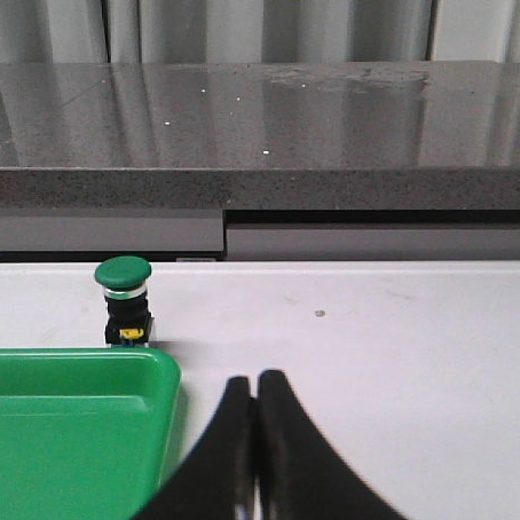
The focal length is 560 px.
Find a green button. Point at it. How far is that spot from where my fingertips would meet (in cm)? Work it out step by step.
Where the fingertips would meet: at (265, 416), depth ~ 11.7 cm
Green button: at (123, 272), depth ~ 38.3 cm
Forward = object depth - fingertip depth = 38.3 - 11.7 = 26.6 cm
Right of the fingertips ~ -9.0 cm
Down from the fingertips ~ -2.5 cm
Straight-line distance = sqrt(forward**2 + right**2 + down**2) = sqrt(26.6**2 + (-9.0)**2 + (-2.5)**2) = 28.2 cm
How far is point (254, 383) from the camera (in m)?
0.36
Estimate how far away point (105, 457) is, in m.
0.34
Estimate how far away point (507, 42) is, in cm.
103.0
